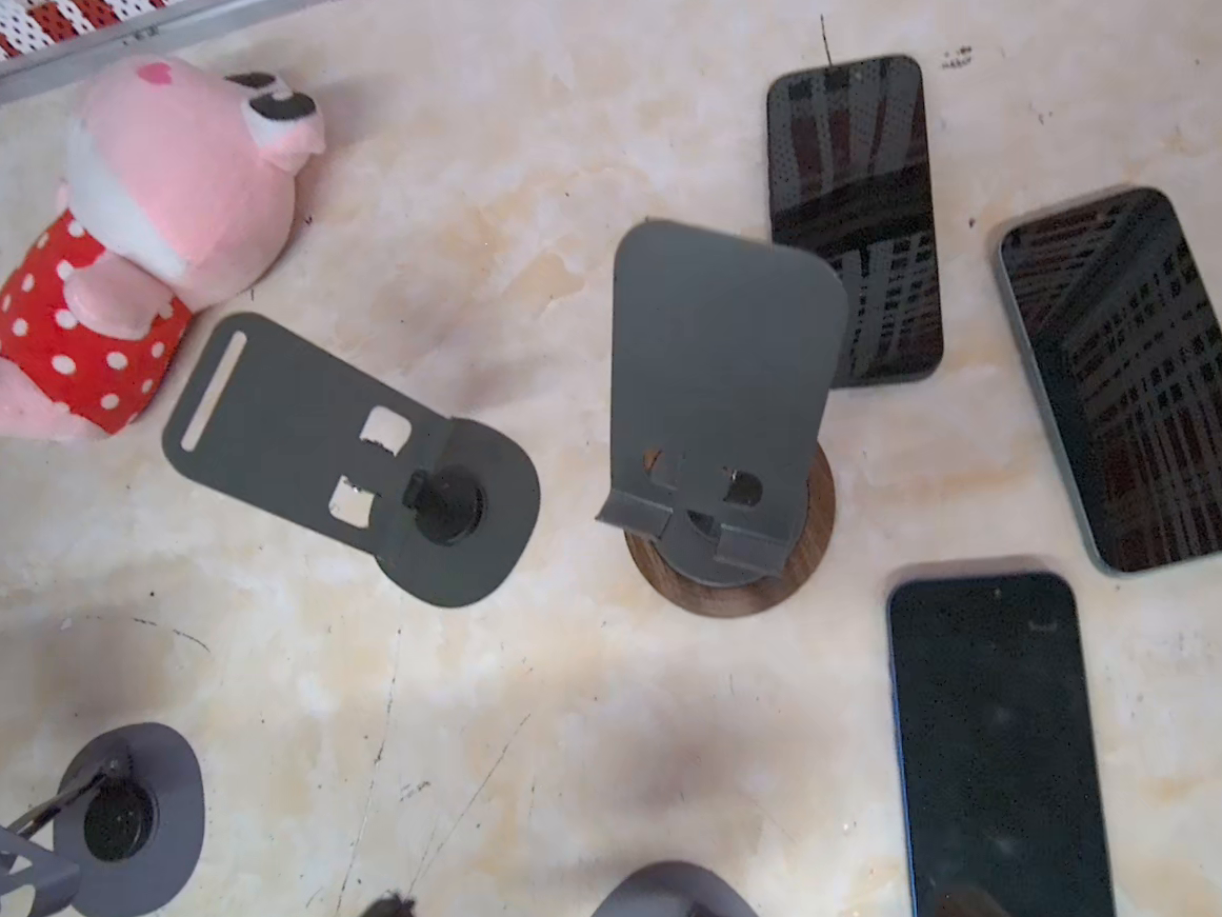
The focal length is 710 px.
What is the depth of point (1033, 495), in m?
0.293
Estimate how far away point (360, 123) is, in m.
0.387
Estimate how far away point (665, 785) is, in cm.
29.7
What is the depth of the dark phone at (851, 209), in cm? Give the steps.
True size ≈ 14.8 cm
Edges: (839, 66), (867, 385)
Apparent size = √((867 − 839)² + (385 − 66)²) = 320 px
Distance from the camera = focal length × true size ÷ apparent size = 710 × 14.8 ÷ 320 = 32.8 cm
